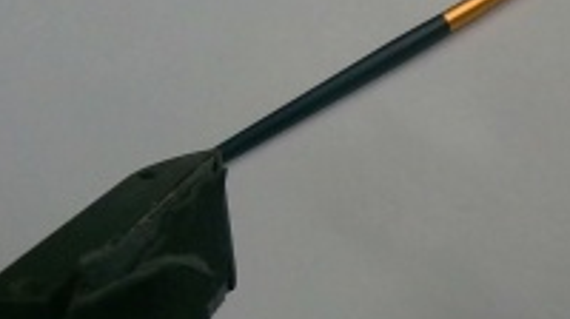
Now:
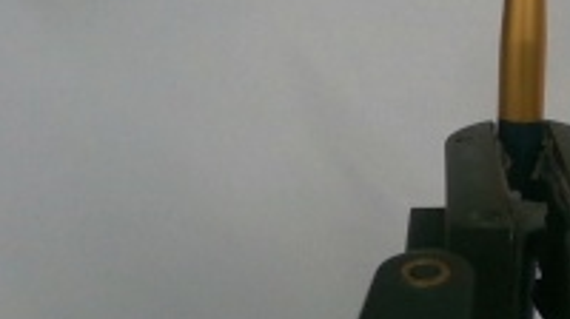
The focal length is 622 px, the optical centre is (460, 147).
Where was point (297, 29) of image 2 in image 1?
out of view
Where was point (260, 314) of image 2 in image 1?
[209, 106]
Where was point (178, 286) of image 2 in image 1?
[138, 93]
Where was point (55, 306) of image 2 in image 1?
[29, 117]
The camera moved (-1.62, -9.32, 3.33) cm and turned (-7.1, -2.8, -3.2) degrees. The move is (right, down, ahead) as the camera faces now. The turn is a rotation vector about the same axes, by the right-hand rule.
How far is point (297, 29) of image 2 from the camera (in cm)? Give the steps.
Match in image 1: out of view, so can't triangulate
Depth by eye ≈ 21.3 cm
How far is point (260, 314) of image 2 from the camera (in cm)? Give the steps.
Match in image 1: (209, 106)
Lens distortion: small
Corrected for the turn = (209, 106) rotated by (7.1, 2.8, 3.2) degrees = (245, 16)
Disparity in y = 16 - 314 = -298 px
Pixels from centre = 16 - 147 = -131 px
Depth = (focal length * move down - pixels from centre * move ahead) / disparity = (622 * (-9.32) - (-131) * 3.33) / (-298) = (-5797.04 - (-436.23)) / (-298) = -5360.81 / (-298) = 18.0 cm
